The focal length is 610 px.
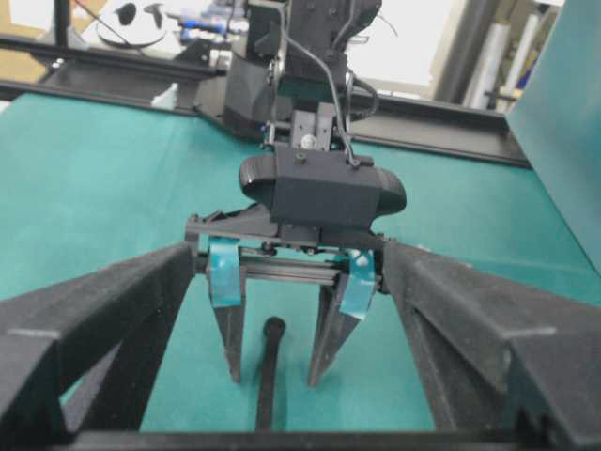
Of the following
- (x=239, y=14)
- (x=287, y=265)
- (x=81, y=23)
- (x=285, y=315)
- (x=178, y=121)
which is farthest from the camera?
(x=239, y=14)

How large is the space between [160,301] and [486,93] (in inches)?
105.53

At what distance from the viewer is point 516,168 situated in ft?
2.81

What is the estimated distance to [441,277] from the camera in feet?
0.39

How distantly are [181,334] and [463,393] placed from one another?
37.1cm

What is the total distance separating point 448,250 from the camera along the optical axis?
641mm

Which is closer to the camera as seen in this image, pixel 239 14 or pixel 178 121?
pixel 178 121

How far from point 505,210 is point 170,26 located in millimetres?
802

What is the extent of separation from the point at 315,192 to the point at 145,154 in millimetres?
430

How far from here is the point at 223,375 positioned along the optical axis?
0.44 m

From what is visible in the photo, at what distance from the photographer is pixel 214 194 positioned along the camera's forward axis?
2.123ft

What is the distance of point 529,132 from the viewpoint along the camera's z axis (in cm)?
88.7

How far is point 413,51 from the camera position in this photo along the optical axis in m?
1.38

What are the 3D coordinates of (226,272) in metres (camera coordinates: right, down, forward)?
(-0.039, 0.022, 0.341)

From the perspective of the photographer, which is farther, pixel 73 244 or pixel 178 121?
pixel 178 121

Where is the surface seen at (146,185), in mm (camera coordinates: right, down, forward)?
(-157, -50, 636)

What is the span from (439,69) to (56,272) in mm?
2490

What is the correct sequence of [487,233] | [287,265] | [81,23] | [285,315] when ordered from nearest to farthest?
[287,265]
[285,315]
[487,233]
[81,23]

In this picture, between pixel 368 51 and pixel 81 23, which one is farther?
pixel 368 51

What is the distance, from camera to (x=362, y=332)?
50.9 cm

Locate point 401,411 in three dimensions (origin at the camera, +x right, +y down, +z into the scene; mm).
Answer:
(77, 130, 445)

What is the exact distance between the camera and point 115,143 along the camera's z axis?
701 mm

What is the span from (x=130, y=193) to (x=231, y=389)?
0.887 ft
